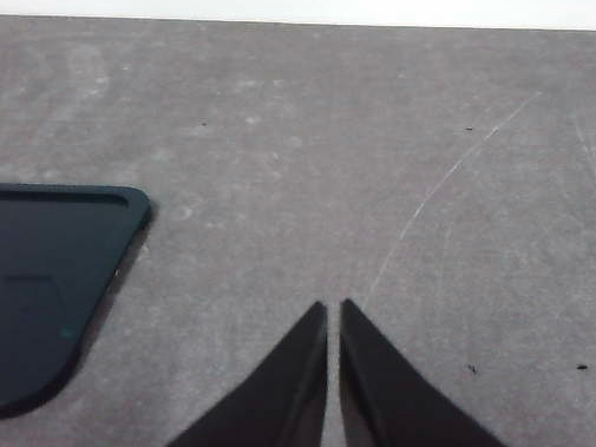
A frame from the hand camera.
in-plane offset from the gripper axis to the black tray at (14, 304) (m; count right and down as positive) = [-0.16, 0.08]
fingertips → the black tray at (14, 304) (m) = 0.22
